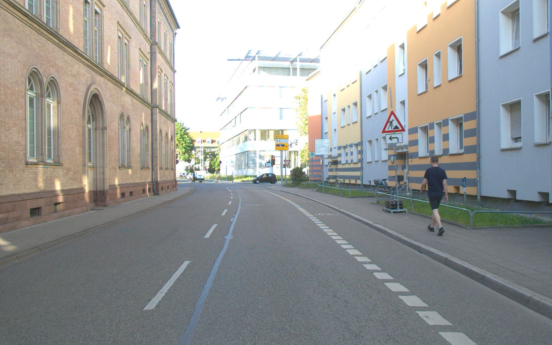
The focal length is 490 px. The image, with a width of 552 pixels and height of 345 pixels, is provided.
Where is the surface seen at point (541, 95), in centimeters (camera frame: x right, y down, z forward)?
(724, -200, 1322)

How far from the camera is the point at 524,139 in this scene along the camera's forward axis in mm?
13857

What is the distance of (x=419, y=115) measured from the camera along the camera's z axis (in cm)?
2236

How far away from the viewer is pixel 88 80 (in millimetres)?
20017

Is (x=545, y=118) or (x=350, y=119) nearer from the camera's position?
(x=545, y=118)

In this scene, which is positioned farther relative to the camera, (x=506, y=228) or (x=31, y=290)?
(x=506, y=228)

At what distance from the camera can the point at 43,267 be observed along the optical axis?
857 cm

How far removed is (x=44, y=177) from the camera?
1543 centimetres

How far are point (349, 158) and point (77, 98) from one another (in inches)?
882

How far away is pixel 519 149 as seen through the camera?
14.2 meters

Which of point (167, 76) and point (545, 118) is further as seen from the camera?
point (167, 76)

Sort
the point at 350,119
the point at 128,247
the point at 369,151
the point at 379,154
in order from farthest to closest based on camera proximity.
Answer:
the point at 350,119 > the point at 369,151 > the point at 379,154 > the point at 128,247

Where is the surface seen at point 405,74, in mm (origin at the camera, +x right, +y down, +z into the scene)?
(6514, -4730, 24551)

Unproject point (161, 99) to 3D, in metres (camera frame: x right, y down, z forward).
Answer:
(-8.59, -5.22, 36.58)

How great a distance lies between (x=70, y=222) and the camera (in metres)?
15.5

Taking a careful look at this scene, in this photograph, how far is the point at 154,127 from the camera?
34.0 meters

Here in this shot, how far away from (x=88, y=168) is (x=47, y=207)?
173 inches

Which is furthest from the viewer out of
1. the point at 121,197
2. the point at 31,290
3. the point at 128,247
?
the point at 121,197

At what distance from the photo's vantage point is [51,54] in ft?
52.9

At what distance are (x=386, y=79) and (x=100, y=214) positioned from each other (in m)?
17.1

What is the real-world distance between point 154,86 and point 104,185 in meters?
13.4

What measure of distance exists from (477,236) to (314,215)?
7.33 meters

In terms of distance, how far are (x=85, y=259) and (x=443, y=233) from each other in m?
7.56
